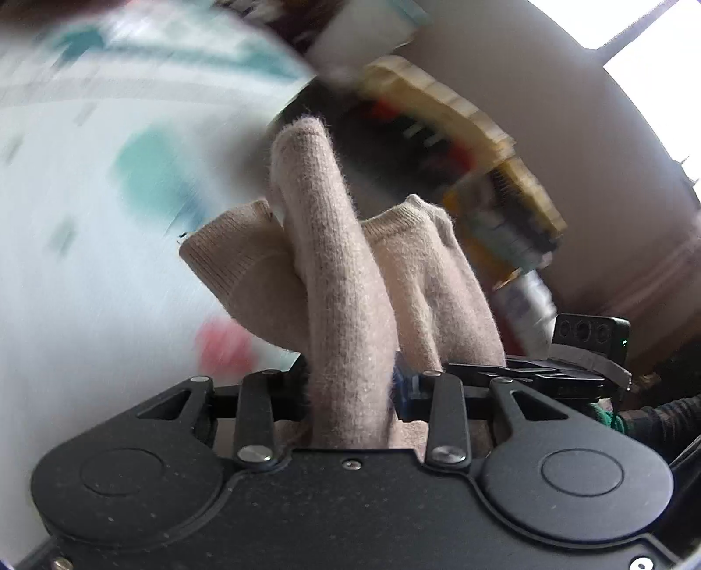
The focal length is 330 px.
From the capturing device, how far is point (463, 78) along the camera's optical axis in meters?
1.250

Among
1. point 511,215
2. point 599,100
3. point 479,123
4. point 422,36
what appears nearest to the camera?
point 479,123

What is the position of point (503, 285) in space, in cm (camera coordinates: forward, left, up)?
(58.4, -29.7, -0.2)

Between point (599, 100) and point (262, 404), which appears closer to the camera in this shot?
point (262, 404)

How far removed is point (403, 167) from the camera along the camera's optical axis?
43.4cm

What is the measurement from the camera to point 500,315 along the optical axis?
0.559 metres

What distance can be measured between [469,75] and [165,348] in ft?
5.315

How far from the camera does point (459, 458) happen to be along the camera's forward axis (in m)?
0.057

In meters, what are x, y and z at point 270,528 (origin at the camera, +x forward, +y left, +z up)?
(0.040, 0.013, -0.039)

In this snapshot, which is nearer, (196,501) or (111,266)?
(196,501)

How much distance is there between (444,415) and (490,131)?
477mm

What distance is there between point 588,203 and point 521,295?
0.948 meters

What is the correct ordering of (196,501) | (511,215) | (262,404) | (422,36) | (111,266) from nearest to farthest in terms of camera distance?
(196,501) → (262,404) → (111,266) → (511,215) → (422,36)

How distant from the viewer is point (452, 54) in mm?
1242

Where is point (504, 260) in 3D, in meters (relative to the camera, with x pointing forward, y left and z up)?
(0.556, -0.286, 0.045)

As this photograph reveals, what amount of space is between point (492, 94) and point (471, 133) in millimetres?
1123

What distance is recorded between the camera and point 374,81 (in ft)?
1.252

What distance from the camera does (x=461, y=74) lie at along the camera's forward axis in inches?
49.24

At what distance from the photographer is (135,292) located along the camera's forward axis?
0.714ft

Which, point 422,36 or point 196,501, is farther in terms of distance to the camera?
point 422,36

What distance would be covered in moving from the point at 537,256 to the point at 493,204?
0.149m

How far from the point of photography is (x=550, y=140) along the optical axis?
1110mm

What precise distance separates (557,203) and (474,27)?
97.1 cm
